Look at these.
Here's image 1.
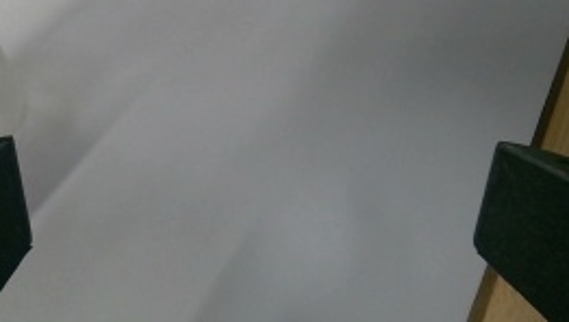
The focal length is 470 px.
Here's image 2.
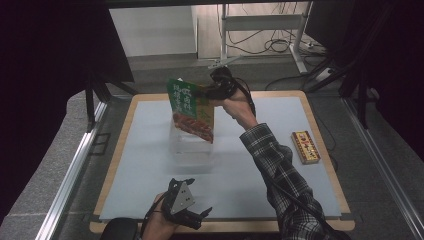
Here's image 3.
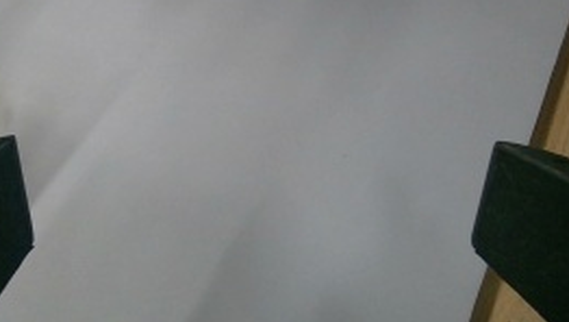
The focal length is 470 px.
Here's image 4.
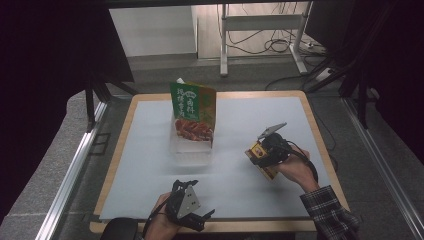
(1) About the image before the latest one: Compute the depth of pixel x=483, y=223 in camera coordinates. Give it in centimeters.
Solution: ~9.6 cm
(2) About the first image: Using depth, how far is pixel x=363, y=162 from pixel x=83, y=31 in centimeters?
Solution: ~16.0 cm
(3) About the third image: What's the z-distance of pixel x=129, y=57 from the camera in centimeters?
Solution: ~20.7 cm
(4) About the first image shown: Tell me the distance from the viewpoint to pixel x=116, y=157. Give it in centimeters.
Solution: ~18.3 cm
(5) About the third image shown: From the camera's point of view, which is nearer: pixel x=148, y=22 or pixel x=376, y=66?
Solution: pixel x=376, y=66
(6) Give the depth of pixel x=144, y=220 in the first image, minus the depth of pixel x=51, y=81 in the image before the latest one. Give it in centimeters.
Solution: -3.9 cm
